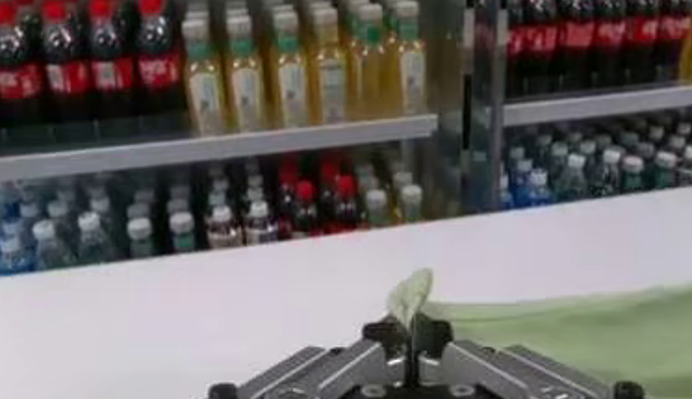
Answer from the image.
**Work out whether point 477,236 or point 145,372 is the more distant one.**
point 477,236

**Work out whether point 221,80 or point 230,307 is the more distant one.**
point 221,80

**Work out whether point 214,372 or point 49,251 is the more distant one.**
point 49,251

